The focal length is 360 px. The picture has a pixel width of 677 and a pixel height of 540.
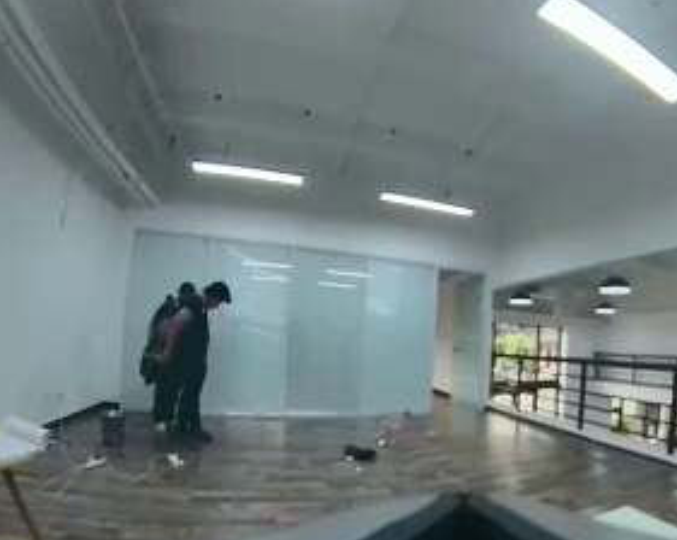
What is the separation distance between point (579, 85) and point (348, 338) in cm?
391.5

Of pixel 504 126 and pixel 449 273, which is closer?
pixel 504 126

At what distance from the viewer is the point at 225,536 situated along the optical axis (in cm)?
166.5

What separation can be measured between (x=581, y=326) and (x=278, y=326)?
13.738ft

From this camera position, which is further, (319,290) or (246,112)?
(319,290)

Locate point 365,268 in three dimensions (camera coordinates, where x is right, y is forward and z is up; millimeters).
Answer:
(350, 5039, 21)

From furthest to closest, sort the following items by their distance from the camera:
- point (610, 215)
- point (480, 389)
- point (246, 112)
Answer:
point (480, 389) > point (246, 112) > point (610, 215)

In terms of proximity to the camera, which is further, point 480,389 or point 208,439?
point 480,389

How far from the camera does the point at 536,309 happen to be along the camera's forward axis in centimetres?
479.2

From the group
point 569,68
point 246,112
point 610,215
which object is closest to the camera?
point 569,68

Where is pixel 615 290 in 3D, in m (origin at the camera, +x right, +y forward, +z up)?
(3.455, 3.745, -0.162)

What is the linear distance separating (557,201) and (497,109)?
5.053 feet

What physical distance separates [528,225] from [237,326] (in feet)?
13.38

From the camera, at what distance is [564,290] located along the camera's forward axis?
4481 mm

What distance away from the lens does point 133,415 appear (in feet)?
12.93

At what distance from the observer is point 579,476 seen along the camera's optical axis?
7.002 feet

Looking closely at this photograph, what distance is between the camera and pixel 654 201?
2.66 meters

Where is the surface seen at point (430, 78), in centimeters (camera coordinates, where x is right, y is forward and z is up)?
(76.0, 325.0, 182.0)

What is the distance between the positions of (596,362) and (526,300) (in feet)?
5.07

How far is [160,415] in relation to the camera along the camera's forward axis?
3.54 meters

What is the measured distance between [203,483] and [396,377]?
9.941ft

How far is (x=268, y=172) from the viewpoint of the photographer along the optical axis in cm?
391.8

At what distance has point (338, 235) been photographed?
5050 mm
